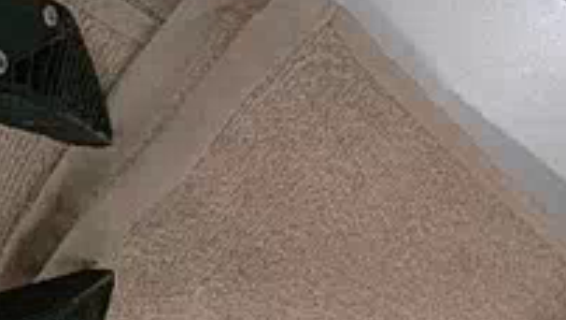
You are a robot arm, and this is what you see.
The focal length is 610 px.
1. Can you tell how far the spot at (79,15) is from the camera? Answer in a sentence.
That's 194 millimeters.
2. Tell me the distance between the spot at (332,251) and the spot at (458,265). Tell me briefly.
57 millimeters
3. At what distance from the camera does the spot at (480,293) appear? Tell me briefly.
About 260 millimeters.
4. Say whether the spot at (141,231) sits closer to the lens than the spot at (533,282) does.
Yes.
